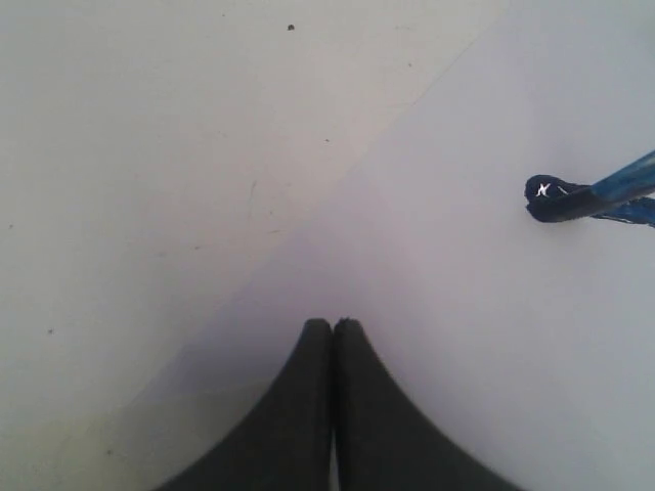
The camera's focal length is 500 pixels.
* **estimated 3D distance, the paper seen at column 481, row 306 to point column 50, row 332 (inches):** 4.8
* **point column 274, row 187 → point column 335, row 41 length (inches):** 2.9
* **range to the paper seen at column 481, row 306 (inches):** 6.4
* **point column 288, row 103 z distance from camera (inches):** 6.8
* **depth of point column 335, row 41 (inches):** 7.7
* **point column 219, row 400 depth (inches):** 4.8
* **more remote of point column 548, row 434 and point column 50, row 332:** point column 548, row 434
